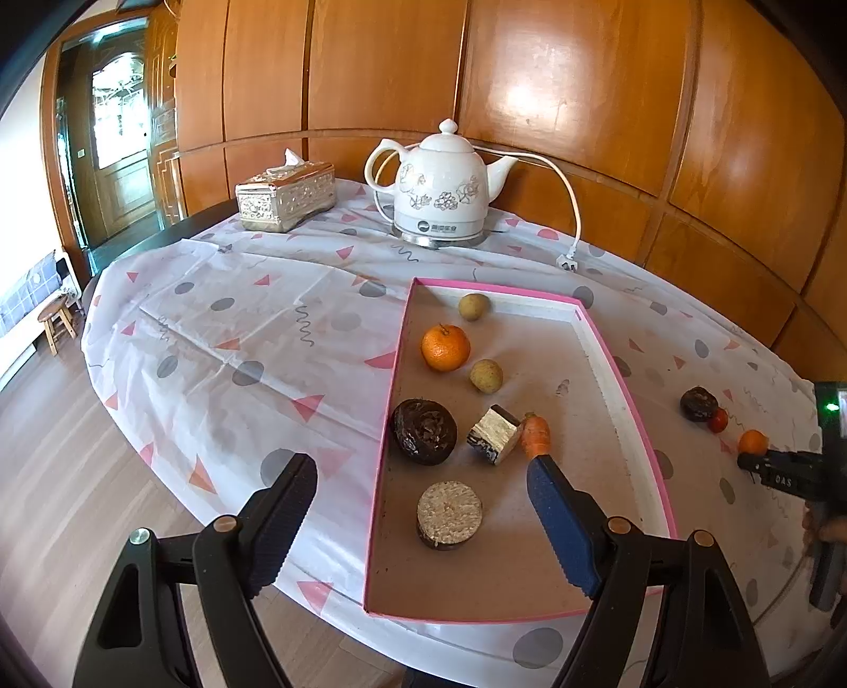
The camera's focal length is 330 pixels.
Question: Is the orange tangerine near (445, 347) too wide for the robot's fingers, which open to 0.06 metres? Yes or no?
Answer: No.

Question: in this photo, which way does the shallow pink-rimmed cardboard tray near (625, 392) have to slide to end up at the orange tangerine near (445, 347): right or left?
Answer: Left.

Question: Given the location of the orange tangerine near (445, 347), what camera-frame translation (left/right, up/down, forward/back) would bring the small carrot near (536, 435) to it?
Answer: 0.059 metres left / 0.062 metres up / 0.043 metres forward.

